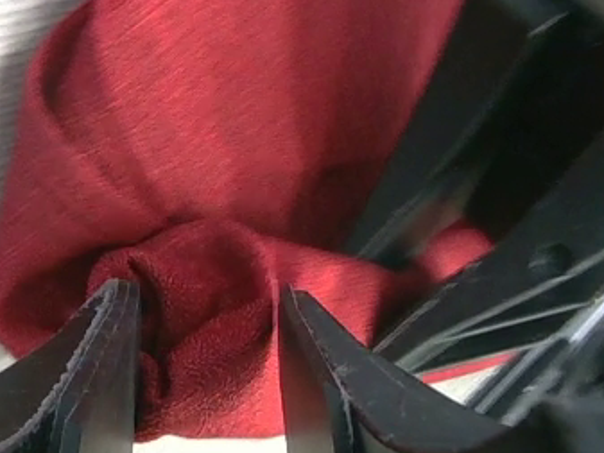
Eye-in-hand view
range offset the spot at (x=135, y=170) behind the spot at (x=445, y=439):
9 cm
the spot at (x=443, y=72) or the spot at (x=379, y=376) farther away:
the spot at (x=443, y=72)
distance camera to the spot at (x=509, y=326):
20 cm
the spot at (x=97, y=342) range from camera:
10 cm
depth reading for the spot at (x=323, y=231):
22 cm
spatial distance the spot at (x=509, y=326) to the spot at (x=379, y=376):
11 cm
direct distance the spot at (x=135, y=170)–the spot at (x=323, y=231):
7 cm
